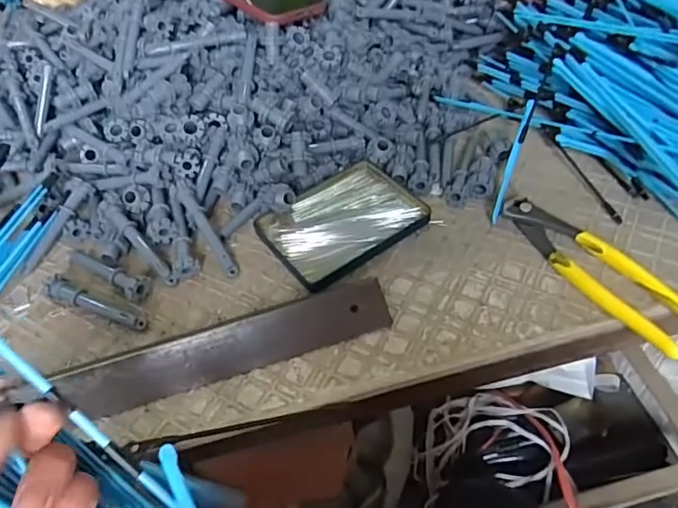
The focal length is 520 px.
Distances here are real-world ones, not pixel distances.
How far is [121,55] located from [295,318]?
346 millimetres

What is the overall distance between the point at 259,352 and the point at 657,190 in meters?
0.356

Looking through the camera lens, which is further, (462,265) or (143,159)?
(143,159)

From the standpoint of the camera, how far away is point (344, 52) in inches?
21.32

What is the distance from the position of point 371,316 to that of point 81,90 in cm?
40.0

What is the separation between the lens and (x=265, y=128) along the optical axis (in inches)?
18.40

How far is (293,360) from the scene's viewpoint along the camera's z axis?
1.227ft

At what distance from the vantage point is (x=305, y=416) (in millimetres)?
1022

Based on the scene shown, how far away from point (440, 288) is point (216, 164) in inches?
9.10

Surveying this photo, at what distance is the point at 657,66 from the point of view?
0.435 meters

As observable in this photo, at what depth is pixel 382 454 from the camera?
1.001 metres

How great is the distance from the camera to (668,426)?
3.433ft

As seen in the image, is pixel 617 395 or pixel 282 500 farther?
pixel 617 395

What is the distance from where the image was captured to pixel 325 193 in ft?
1.573

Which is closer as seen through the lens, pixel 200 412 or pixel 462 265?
pixel 200 412

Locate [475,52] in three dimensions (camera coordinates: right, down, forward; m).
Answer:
(0.159, -0.234, 0.611)

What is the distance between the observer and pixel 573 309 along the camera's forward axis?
380 mm

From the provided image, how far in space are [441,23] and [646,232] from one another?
1.082 ft

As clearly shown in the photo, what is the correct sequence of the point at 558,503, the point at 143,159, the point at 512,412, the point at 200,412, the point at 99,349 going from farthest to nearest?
the point at 512,412 > the point at 558,503 > the point at 143,159 > the point at 99,349 > the point at 200,412

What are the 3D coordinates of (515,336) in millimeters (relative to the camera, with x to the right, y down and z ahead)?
(124, 58, 369)

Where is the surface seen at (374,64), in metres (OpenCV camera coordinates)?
(0.038, -0.201, 0.556)

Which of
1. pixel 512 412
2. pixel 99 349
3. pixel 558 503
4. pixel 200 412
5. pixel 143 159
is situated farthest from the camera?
pixel 512 412

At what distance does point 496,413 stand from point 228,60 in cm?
88.3
